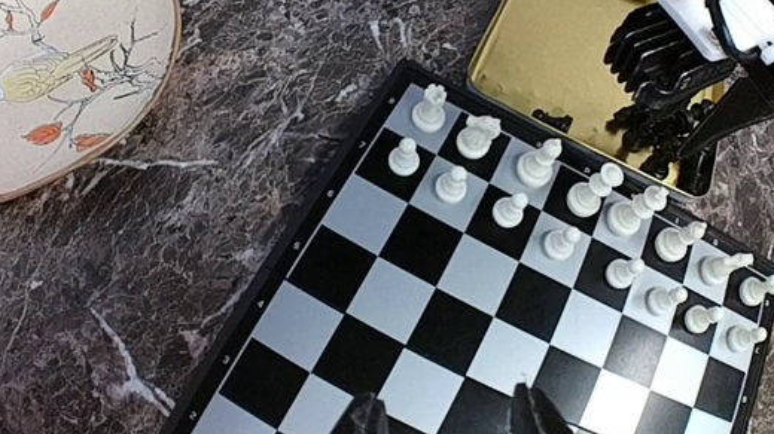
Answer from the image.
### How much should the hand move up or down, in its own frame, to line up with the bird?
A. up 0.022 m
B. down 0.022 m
A.

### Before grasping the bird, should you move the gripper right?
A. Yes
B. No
B.

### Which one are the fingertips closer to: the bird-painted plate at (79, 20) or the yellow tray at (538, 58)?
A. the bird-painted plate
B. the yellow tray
B.

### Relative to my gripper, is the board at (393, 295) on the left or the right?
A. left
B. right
A.

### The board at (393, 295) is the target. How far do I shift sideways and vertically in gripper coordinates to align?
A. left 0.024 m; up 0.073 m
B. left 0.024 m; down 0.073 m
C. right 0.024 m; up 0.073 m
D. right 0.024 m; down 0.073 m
B.

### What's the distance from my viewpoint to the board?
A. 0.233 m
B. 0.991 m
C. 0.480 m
A.

